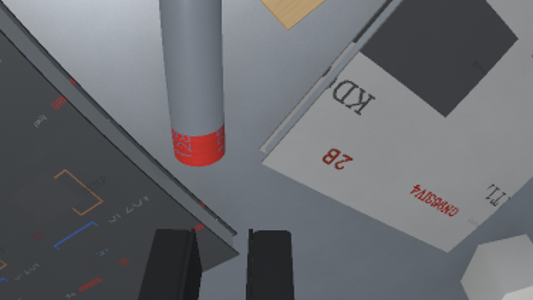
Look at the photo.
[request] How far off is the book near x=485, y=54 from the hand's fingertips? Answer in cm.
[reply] 11.6 cm
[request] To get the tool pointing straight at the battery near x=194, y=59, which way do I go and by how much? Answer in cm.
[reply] left 1.2 cm, up 2.0 cm
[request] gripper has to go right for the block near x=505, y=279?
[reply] yes
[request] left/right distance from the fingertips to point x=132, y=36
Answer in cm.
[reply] left 3.5 cm
